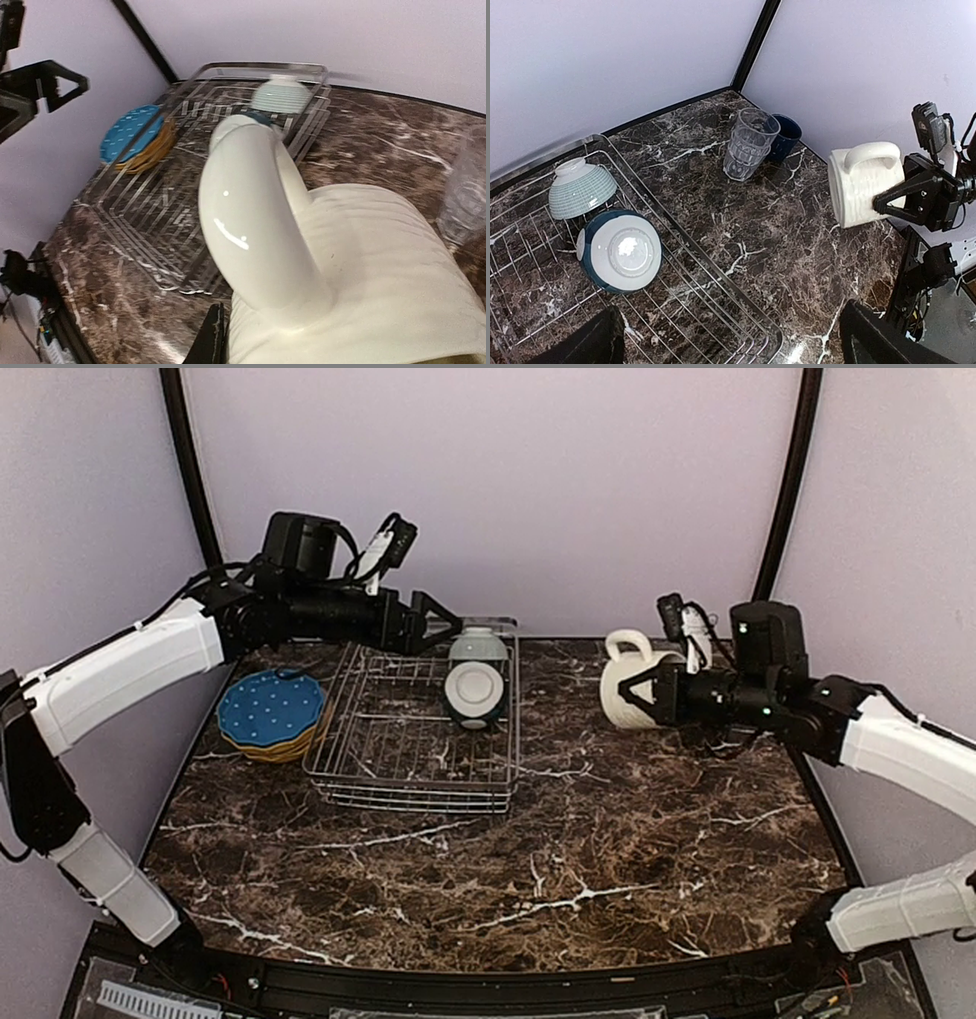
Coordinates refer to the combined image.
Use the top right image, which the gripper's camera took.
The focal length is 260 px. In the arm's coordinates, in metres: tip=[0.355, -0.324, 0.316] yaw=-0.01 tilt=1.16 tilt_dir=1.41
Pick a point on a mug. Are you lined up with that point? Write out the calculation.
Mug: at (862, 186)
Where the gripper would land, going straight down: (664, 353)
Gap right in the picture ≈ 0.169 m
Gap up in the picture ≈ 0.147 m
Picture right, in the arm's axes = (cos(yaw), sin(yaw)) = (cos(-0.01), sin(-0.01)) = (1.000, -0.010)
Picture up, in the arm's axes = (-sin(yaw), cos(yaw)) = (0.010, 1.000)
Move = gap right × picture right + gap up × picture up = 0.169 × (1.000, -0.010) + 0.147 × (0.010, 1.000) = (0.170, 0.145) m
New position = tip + move = (0.355, -0.324) + (0.170, 0.145) = (0.525, -0.179) m
Distance to move = √(0.170² + 0.145²) = 0.223 m
Lined up (within 0.02 m)? 0.223 ≥ 0.02, so no
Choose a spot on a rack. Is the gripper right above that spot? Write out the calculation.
Rack: at (680, 303)
Where the gripper would land, going straight down: (664, 353)
Gap right in the picture ≈ 0.018 m
Gap up in the picture ≈ 0.080 m
Picture right, in the arm's axes = (cos(yaw), sin(yaw)) = (cos(-0.01), sin(-0.01)) = (1.000, -0.010)
Picture up, in the arm's axes = (-sin(yaw), cos(yaw)) = (0.010, 1.000)
Move = gap right × picture right + gap up × picture up = 0.018 × (1.000, -0.010) + 0.080 × (0.010, 1.000) = (0.019, 0.080) m
New position = tip + move = (0.355, -0.324) + (0.019, 0.080) = (0.374, -0.244) m
Distance to move = √(0.019² + 0.080²) = 0.082 m
Lined up (within 0.02 m)? 0.082 ≥ 0.02, so no
